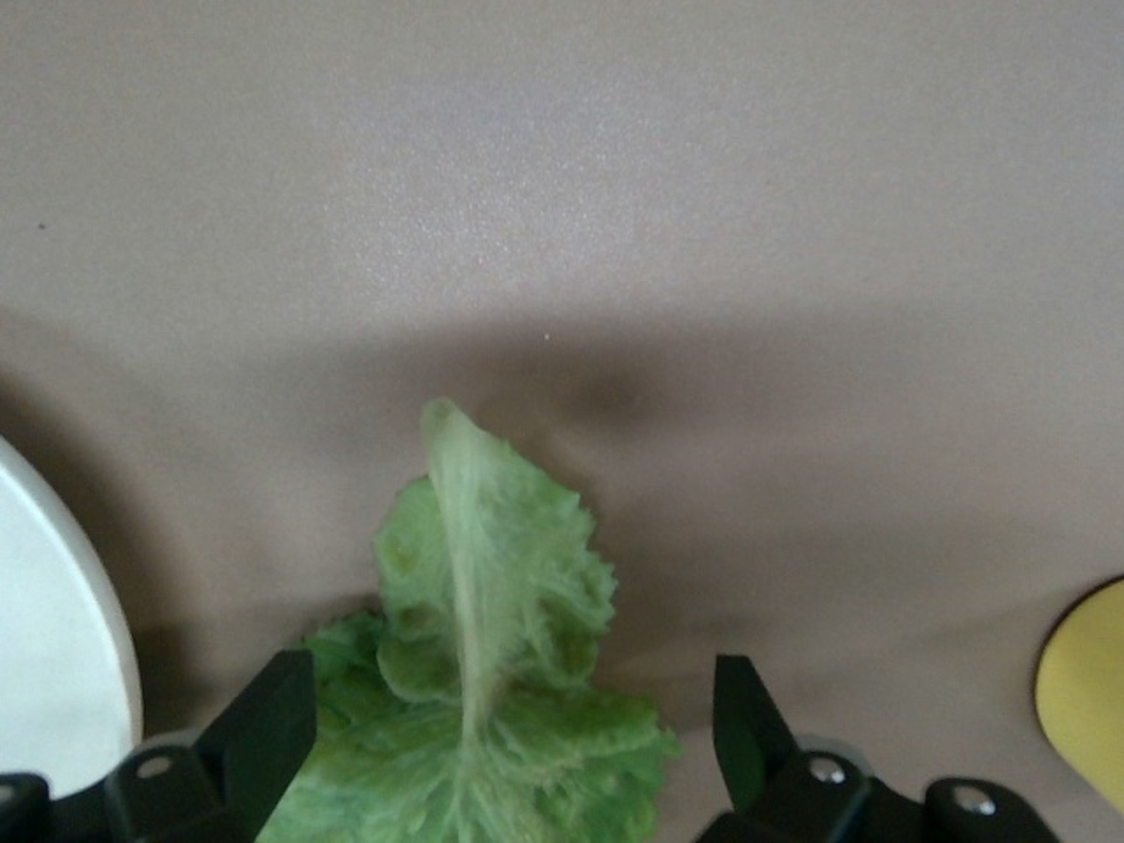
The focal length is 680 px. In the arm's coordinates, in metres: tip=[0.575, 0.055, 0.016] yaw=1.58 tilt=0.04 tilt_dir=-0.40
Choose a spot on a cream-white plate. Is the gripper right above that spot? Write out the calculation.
Cream-white plate: at (67, 659)
Where the gripper would land: (523, 656)
Offset right in the image ~ -0.122 m
Offset up in the image ~ -0.005 m
Image right, in the arm's axes = (cos(yaw), sin(yaw)) = (cos(1.58), sin(1.58)) = (-0.009, 1.000)
Image up, in the arm's axes = (-sin(yaw), cos(yaw)) = (-1.000, -0.009)
Move = offset right * image right + offset up * image up = -0.122 * (-0.009, 1.000) + (-0.005) * (-1.000, -0.009) = (0.006, -0.122) m
New position = tip + move = (0.575, 0.055) + (0.006, -0.122) = (0.581, -0.067) m
Length of the move = sqrt(0.006**2 + (-0.122)**2) = 0.122 m
Lined up (within 0.02 m)? 0.122 >= 0.02, so no
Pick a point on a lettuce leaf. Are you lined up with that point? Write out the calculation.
Lettuce leaf: at (469, 733)
Where the gripper would land: (523, 656)
Offset right in the image ~ -0.014 m
Offset up in the image ~ -0.021 m
Image right, in the arm's axes = (cos(yaw), sin(yaw)) = (cos(1.58), sin(1.58)) = (-0.009, 1.000)
Image up, in the arm's axes = (-sin(yaw), cos(yaw)) = (-1.000, -0.009)
Move = offset right * image right + offset up * image up = -0.014 * (-0.009, 1.000) + (-0.021) * (-1.000, -0.009) = (0.021, -0.014) m
New position = tip + move = (0.575, 0.055) + (0.021, -0.014) = (0.596, 0.041) m
Length of the move = sqrt(0.021**2 + (-0.014)**2) = 0.025 m
Lined up (within 0.02 m)? 0.025 >= 0.02, so no
